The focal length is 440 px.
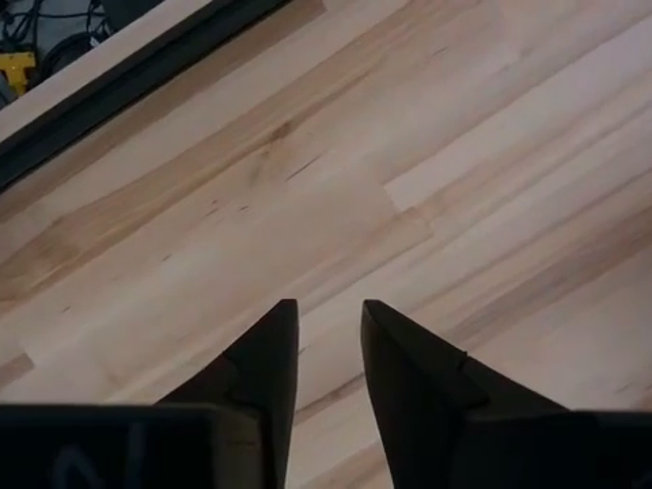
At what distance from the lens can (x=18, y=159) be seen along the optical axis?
26.0cm

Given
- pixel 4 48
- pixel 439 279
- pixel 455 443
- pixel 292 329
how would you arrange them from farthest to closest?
pixel 4 48 → pixel 439 279 → pixel 292 329 → pixel 455 443

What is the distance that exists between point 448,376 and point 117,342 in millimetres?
287

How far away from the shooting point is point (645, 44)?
318 mm

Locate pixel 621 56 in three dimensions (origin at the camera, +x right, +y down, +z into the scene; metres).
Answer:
(0.203, -0.130, 0.316)

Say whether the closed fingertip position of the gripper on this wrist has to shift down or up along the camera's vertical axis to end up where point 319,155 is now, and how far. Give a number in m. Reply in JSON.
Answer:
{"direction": "up", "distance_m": 0.080}

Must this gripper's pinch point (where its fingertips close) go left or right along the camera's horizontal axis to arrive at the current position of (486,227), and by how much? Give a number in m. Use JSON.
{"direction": "right", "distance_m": 0.112}

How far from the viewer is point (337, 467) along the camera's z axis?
1.094 feet

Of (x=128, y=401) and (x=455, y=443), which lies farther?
(x=128, y=401)

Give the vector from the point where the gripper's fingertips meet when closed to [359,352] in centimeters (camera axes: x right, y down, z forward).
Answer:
(2.1, 5.9, 21.3)

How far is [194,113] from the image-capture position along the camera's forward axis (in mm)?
284

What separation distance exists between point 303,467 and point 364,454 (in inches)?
1.87

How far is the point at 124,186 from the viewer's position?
0.284 metres

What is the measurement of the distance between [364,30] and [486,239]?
0.547 ft

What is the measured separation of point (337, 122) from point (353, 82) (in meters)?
0.029

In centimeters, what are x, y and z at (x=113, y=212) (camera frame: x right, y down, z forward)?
(-14.3, -2.1, 28.5)

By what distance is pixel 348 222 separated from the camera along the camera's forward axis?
0.308 metres

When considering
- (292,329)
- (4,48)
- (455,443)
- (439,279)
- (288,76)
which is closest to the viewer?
(455,443)

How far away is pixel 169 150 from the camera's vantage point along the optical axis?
11.21 inches

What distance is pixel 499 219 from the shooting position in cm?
32.2

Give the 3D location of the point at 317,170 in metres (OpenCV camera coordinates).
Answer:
(-0.007, -0.050, 0.300)

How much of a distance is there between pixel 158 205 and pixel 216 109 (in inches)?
2.95

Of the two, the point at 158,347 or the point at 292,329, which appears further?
the point at 158,347

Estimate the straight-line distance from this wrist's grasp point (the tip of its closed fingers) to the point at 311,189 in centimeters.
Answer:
20.0

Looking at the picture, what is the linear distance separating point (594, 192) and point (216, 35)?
282 millimetres

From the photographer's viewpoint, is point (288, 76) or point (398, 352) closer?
point (398, 352)

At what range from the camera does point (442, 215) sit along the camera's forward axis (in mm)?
316
